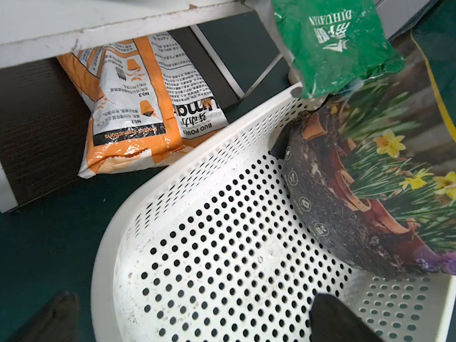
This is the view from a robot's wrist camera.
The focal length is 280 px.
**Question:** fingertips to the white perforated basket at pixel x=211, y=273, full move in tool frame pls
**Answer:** 16 mm to the right / 127 mm down / 125 mm forward.

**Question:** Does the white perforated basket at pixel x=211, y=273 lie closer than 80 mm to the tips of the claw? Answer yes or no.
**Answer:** No.

